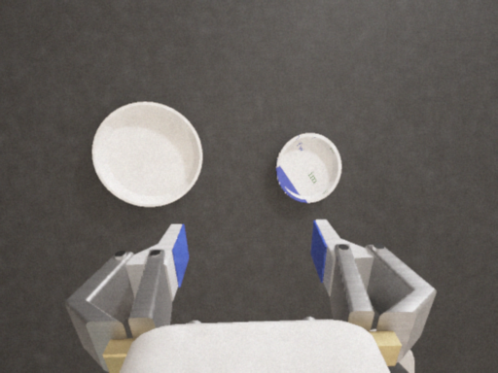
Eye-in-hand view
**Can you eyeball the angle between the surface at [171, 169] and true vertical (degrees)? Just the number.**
90

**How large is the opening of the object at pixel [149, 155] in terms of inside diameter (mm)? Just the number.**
86

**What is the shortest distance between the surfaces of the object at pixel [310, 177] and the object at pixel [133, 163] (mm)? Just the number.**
73

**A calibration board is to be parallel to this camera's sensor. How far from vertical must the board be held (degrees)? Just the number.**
77

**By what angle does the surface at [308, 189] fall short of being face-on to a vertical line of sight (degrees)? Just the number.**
1

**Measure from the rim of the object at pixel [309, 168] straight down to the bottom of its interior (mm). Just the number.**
9

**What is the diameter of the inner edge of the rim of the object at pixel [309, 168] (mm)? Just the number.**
64

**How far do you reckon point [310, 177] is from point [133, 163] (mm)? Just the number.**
174

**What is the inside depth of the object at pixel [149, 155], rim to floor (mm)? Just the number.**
12

